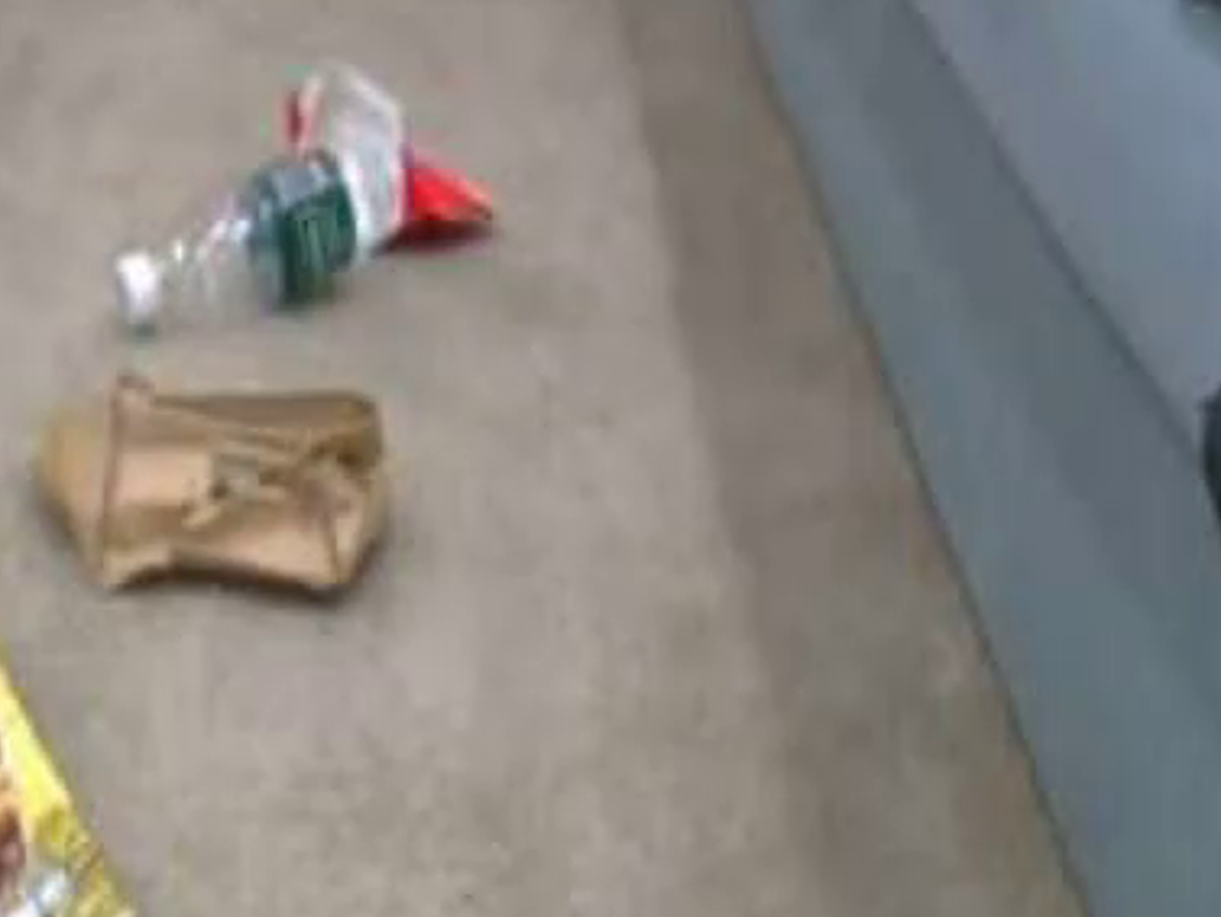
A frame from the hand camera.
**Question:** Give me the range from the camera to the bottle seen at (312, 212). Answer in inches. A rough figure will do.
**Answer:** Approx. 39 inches

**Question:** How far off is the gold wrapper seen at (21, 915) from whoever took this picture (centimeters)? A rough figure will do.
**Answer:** Approx. 61 centimeters

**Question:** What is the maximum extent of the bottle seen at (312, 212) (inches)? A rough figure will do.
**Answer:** Approx. 8 inches

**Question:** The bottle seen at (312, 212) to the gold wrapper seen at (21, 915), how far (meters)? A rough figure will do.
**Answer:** Approx. 0.45 meters

